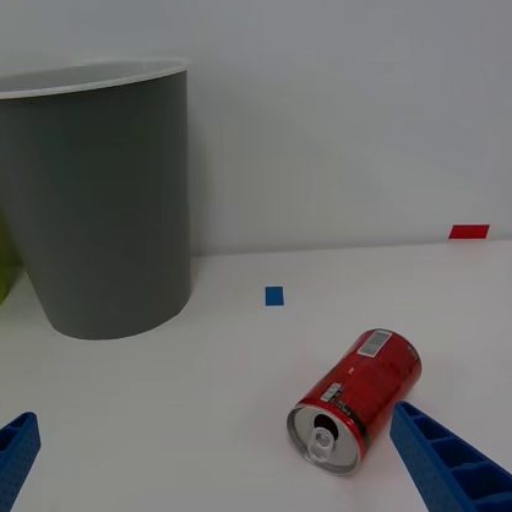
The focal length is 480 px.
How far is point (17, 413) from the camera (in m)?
0.386
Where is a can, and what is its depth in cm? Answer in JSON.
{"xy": [357, 401], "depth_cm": 30.0}
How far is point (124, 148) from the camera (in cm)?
37.3
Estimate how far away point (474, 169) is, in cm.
54.2
